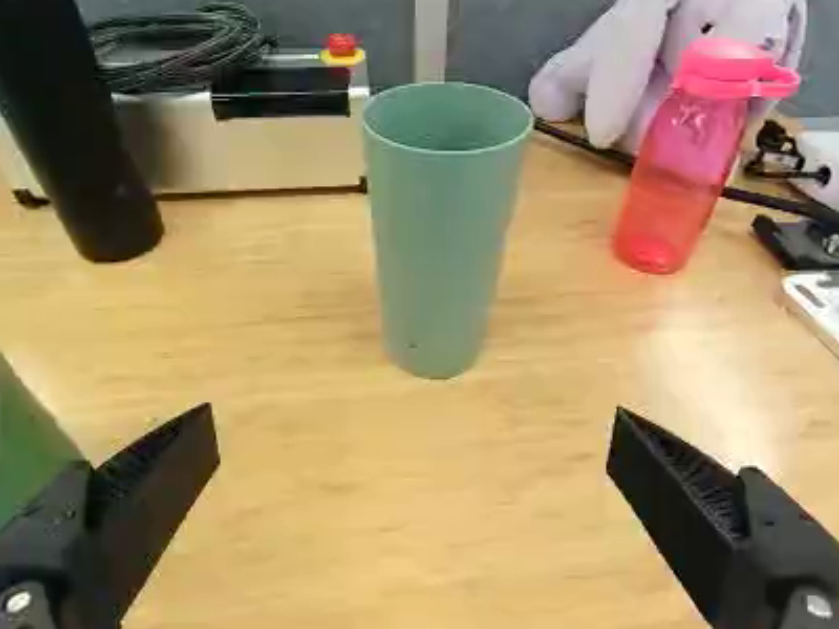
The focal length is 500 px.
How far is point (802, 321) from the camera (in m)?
0.389
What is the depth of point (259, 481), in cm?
28.8
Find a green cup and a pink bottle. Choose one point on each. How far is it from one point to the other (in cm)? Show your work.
Green cup: at (445, 235), depth ≈ 25.8 cm
Pink bottle: at (691, 168), depth ≈ 36.7 cm
Gap across the image ≈ 19.8 cm
Depth gap = 36.7 - 25.8 = 10.9 cm
Total distance = √(gap across the image² + depth gap²) = √(19.8² + 10.9²) = 22.6 cm
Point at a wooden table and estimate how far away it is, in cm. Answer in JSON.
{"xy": [334, 558], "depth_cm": 25.7}
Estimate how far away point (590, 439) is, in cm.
31.0
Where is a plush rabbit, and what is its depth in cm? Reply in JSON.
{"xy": [710, 3], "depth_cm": 43.1}
